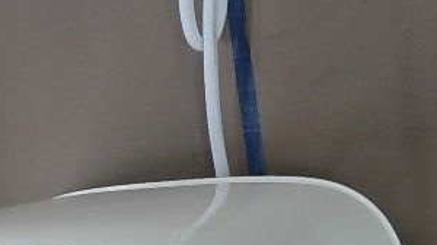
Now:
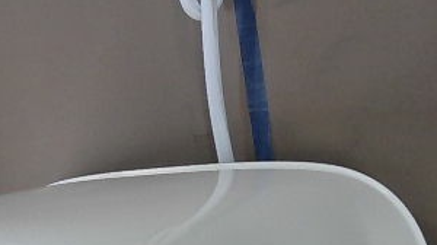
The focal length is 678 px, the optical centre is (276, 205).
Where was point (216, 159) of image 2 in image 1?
[213, 174]
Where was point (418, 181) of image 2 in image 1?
[394, 194]
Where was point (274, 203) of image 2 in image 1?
[278, 208]
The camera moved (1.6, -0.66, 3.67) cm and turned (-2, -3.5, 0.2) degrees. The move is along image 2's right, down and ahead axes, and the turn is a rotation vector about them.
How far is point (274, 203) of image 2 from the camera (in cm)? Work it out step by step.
Match in image 1: (278, 208)
Lens distortion: small
Corrected for the turn = (278, 208) rotated by (2, 3.5, -0.2) degrees = (319, 184)
Disparity in x = 319 - 274 = 45 px
Pixels from centre = 319 - 276 = 43 px
Depth = (focal length · move right - pixels from centre · move ahead) / disparity = (678 · 1.6 - 43 · 3.67) / 45 = (1084.8 - 157.81) / 45 = 926.99 / 45 = 20.6 cm
